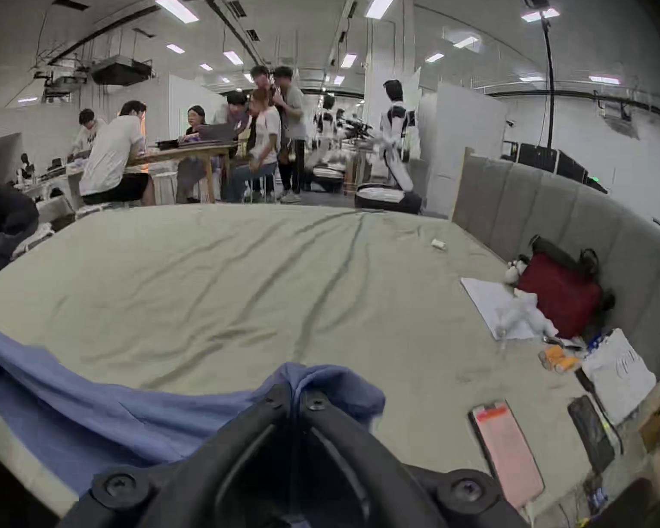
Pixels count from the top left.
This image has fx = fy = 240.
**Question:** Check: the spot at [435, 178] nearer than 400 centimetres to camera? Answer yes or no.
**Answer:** yes

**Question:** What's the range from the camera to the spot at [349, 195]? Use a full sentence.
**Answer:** From where the picture was taken, the spot at [349, 195] is about 364.5 centimetres away.

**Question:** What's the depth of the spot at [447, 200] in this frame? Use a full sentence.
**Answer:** Relative to the camera, the spot at [447, 200] sits at a depth of 292.5 centimetres.

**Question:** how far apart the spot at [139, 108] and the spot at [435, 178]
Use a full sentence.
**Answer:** The vector from the spot at [139, 108] to the spot at [435, 178] has a length of 323.4 centimetres.

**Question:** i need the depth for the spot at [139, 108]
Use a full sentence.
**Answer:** Measured from the camera, the spot at [139, 108] is 135.1 centimetres away.

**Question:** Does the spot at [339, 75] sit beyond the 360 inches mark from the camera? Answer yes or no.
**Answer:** no

